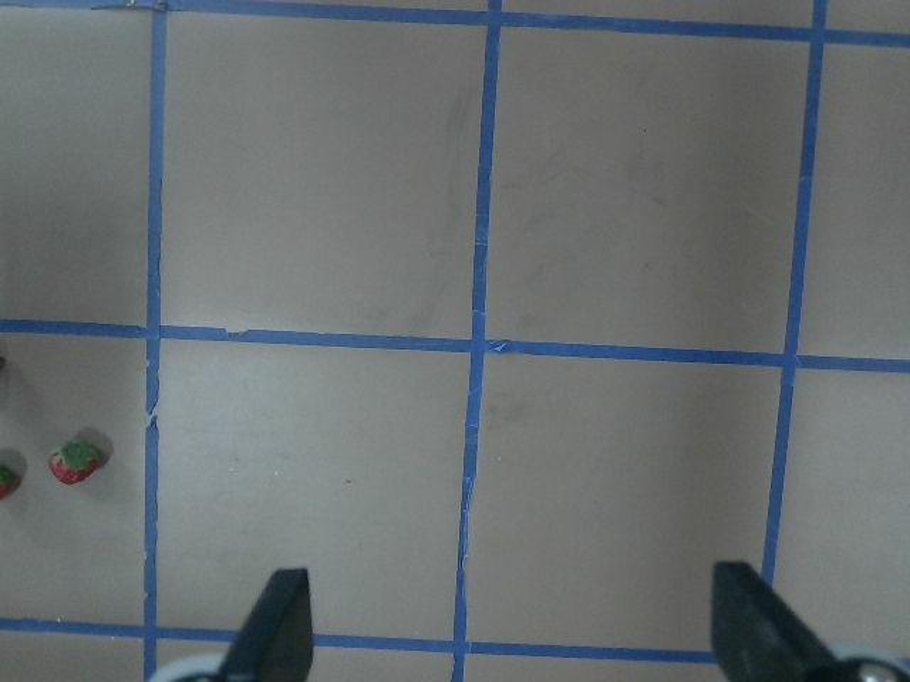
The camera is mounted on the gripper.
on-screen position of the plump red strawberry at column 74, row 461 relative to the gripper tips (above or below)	above
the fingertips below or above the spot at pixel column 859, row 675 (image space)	above
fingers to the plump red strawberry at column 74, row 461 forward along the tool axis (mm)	311
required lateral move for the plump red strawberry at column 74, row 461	left
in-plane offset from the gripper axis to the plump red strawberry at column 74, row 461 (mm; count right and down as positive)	[-294, 61]
